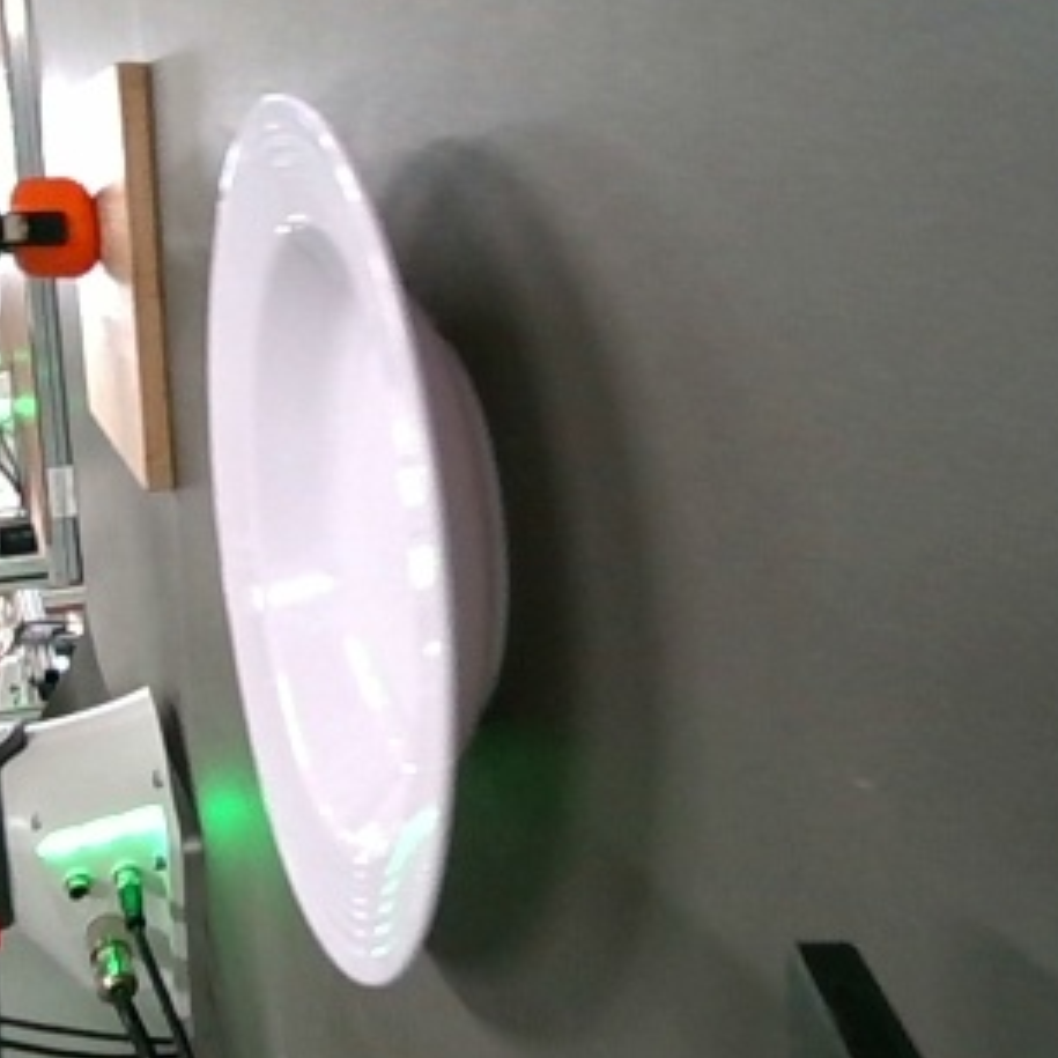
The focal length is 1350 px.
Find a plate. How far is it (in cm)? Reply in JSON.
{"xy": [355, 476], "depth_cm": 37.3}
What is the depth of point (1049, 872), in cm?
15.4
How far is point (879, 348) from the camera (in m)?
0.173
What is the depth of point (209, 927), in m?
0.790
